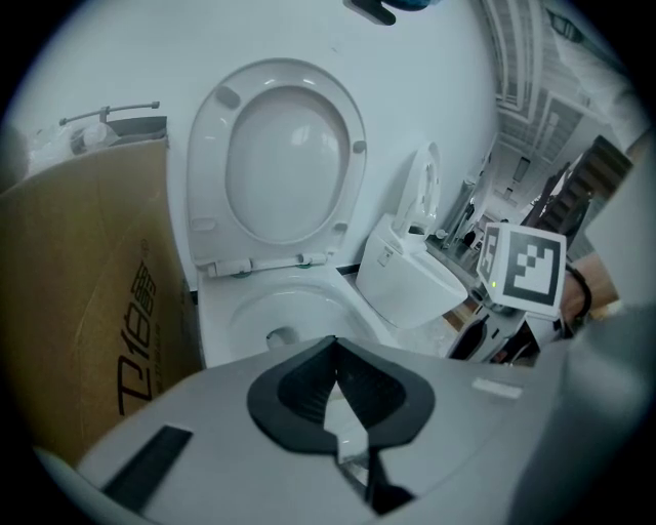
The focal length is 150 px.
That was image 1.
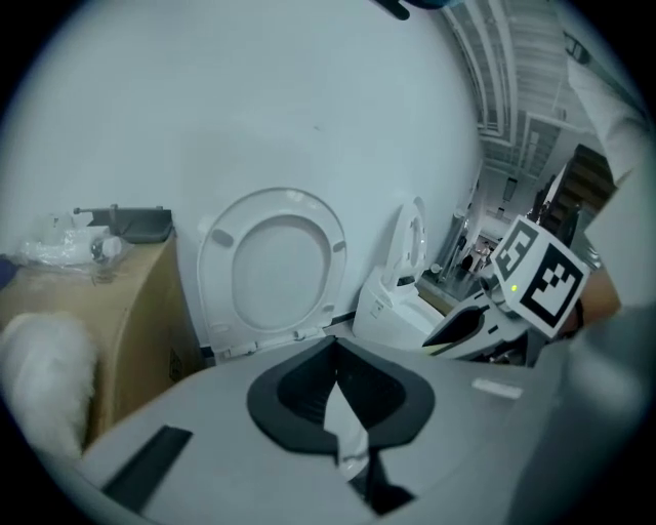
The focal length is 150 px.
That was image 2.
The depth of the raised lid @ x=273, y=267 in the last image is 339 mm.
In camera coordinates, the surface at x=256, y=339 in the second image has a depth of 378 mm.
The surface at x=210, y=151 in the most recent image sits 309 mm from the camera.
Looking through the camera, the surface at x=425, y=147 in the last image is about 783 mm away.
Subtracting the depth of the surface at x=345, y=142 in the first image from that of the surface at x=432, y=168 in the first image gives 462 mm.
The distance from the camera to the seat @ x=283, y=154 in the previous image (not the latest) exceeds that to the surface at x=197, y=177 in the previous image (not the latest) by 72 mm.
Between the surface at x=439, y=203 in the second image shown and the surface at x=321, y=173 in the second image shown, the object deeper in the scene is the surface at x=439, y=203 in the second image shown.
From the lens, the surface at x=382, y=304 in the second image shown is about 848 mm away.
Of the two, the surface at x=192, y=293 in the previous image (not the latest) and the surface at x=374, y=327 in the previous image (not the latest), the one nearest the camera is the surface at x=374, y=327 in the previous image (not the latest).
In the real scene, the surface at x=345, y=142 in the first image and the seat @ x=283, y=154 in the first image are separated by 138 mm, point to point.
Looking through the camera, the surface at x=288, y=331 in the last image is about 440 mm away.
